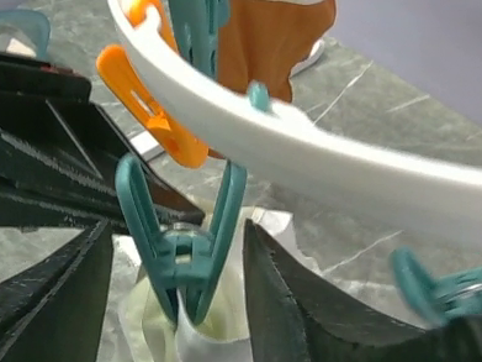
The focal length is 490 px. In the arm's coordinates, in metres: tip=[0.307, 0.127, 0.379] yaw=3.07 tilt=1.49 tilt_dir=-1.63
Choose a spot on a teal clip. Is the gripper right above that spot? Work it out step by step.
Teal clip: at (181, 256)
Where the gripper would land: (175, 232)
Error right in the picture ≈ 0.001 m
Error up in the picture ≈ -0.007 m
Picture right, in the arm's axes = (cos(yaw), sin(yaw)) = (cos(3.07), sin(3.07)) = (-0.997, 0.072)
Picture up, in the arm's axes = (-sin(yaw), cos(yaw)) = (-0.072, -0.997)
Move = error right × picture right + error up × picture up = 0.001 × (-0.997, 0.072) + (-0.007) × (-0.072, -0.997) = (0.000, 0.007) m
Goal = tip + move = (0.307, 0.127) + (0.000, 0.007) = (0.307, 0.134) m
Distance to move = √(0.000² + 0.007²) = 0.007 m
Lined up (within 0.02 m)? 0.007 < 0.02, so yes
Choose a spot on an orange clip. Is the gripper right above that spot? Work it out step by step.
Orange clip: at (187, 150)
Where the gripper would land: (175, 232)
Error right in the picture ≈ 0.000 m
Error up in the picture ≈ 0.048 m
Picture right, in the arm's axes = (cos(yaw), sin(yaw)) = (cos(3.07), sin(3.07)) = (-0.997, 0.072)
Picture up, in the arm's axes = (-sin(yaw), cos(yaw)) = (-0.072, -0.997)
Move = error right × picture right + error up × picture up = 0.000 × (-0.997, 0.072) + 0.048 × (-0.072, -0.997) = (-0.003, -0.048) m
Goal = tip + move = (0.307, 0.127) + (-0.003, -0.048) = (0.304, 0.079) m
Distance to move = √((-0.003)² + (-0.048)²) = 0.048 m
Lined up (within 0.02 m)? 0.048 ≥ 0.02, so no
